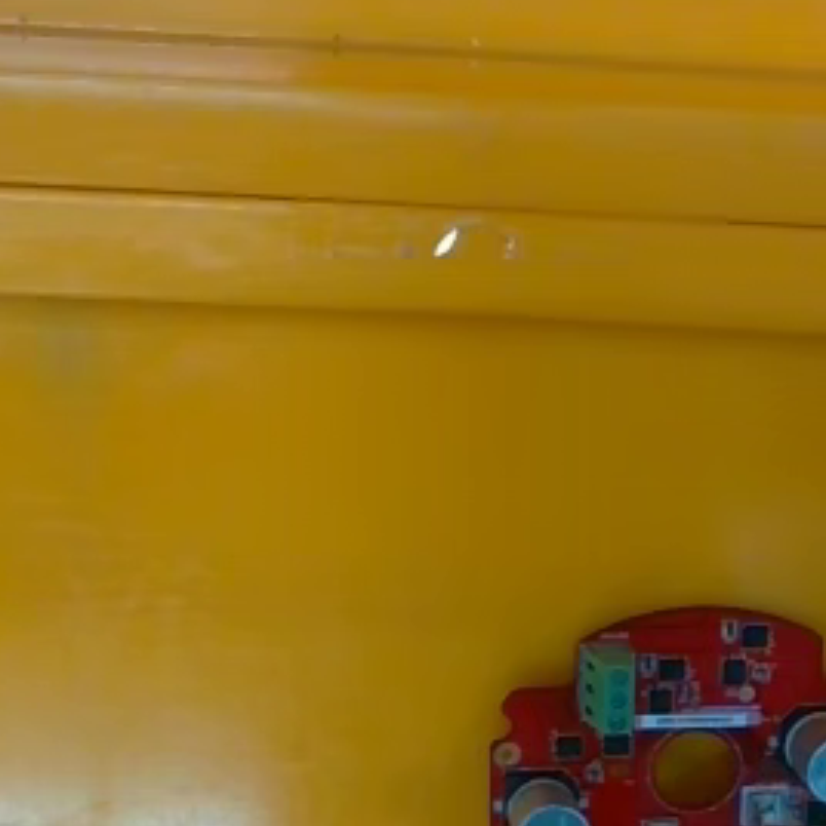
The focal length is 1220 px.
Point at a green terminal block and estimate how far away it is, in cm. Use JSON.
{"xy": [605, 682], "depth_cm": 25.5}
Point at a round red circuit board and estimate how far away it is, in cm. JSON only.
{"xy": [682, 796], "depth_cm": 27.3}
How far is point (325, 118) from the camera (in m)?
0.165
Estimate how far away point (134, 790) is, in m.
0.278
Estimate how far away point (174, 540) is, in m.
0.255
